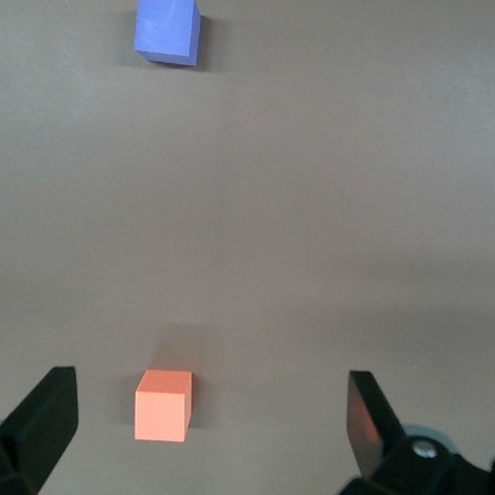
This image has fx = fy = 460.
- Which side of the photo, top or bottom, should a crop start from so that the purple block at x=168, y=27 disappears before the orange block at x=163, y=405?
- top
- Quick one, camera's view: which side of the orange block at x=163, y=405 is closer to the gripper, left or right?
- right
